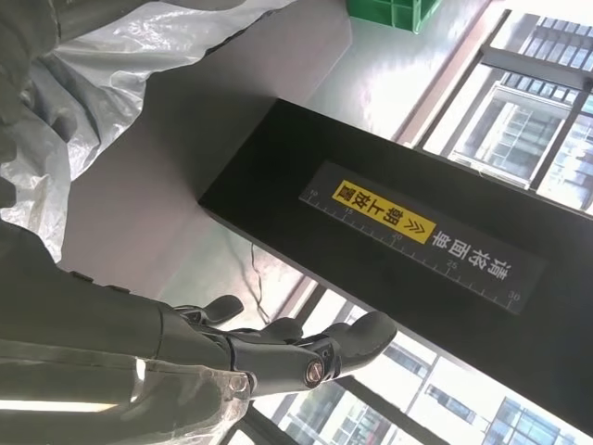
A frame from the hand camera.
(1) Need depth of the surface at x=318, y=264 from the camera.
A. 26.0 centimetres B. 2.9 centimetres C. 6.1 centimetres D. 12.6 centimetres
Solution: A
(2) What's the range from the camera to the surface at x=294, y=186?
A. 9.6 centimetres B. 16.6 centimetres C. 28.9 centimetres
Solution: C
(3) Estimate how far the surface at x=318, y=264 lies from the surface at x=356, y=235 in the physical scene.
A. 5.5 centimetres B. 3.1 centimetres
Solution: B
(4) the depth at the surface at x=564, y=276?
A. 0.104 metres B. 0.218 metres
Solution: B
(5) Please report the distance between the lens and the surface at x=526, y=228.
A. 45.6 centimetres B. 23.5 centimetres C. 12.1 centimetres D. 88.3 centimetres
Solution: B
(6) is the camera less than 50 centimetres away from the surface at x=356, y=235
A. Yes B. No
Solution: A
